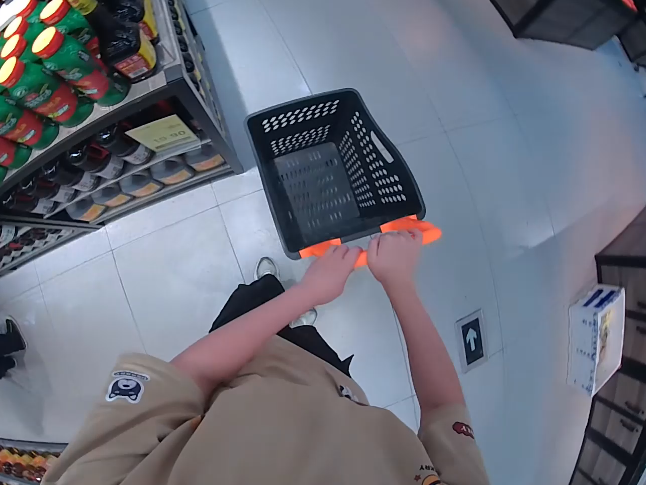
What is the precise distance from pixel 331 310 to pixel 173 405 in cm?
116.1

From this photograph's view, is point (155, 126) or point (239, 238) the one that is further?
point (239, 238)

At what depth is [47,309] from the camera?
50.07 inches

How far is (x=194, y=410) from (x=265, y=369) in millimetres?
183

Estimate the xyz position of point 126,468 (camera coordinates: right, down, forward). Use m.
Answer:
(-0.116, 0.146, 0.127)

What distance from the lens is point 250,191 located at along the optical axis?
4.567ft

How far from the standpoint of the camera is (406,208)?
0.857m

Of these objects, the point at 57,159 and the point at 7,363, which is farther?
the point at 7,363

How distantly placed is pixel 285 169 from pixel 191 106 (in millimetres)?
696

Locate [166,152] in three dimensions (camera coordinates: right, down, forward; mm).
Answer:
(-482, -293, 856)

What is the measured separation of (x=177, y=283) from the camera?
1.333 metres

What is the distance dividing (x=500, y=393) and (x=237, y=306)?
174.3cm

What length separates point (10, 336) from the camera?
1183mm

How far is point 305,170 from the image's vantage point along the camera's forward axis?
134.5 centimetres

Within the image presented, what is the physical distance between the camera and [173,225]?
1.359 m

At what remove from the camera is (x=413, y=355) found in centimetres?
43.7

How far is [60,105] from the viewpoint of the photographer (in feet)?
1.298

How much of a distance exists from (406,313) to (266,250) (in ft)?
3.238

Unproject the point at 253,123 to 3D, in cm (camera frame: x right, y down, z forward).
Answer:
(-20.0, -37.1, 88.7)

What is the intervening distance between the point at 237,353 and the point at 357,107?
84.8cm
